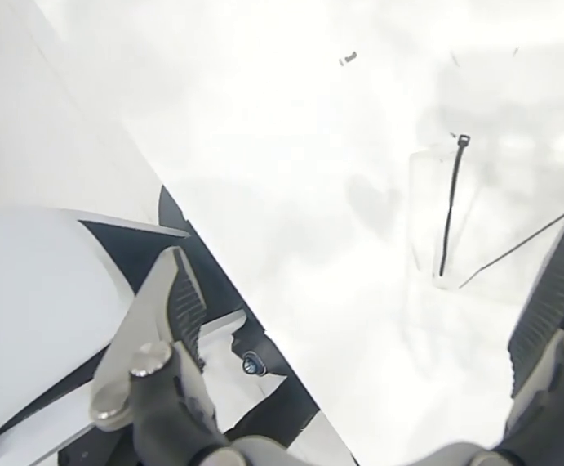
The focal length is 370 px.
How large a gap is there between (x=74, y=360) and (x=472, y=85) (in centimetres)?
36.2

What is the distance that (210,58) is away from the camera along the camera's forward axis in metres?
0.270

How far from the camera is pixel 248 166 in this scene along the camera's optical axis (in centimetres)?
27.9

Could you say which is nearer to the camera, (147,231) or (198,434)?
(198,434)

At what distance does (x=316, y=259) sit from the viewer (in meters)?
0.262

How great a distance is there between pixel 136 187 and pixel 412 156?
5.519ft

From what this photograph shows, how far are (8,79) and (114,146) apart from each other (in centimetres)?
77.8

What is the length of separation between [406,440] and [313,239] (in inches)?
6.35

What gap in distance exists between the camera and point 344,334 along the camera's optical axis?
265mm

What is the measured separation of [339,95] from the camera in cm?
21.4

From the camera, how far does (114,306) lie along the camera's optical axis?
0.376 m

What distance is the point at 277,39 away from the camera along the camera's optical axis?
0.756 feet

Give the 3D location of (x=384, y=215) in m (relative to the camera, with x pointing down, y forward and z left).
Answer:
(-0.011, 0.217, -0.065)

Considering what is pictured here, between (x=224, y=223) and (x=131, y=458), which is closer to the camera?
(x=131, y=458)

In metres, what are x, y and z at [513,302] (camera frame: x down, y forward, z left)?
(0.038, 0.178, -0.128)

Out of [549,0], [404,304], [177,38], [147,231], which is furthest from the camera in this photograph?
[147,231]

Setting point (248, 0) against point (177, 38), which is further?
point (177, 38)

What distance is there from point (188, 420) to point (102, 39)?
35.3cm

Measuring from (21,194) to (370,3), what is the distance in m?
2.619

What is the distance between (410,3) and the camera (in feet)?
0.564

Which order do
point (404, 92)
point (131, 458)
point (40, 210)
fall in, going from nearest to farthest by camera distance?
point (131, 458), point (404, 92), point (40, 210)

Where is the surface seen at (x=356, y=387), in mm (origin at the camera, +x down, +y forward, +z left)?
(116, 272, -59)

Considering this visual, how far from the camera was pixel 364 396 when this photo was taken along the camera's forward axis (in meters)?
0.268
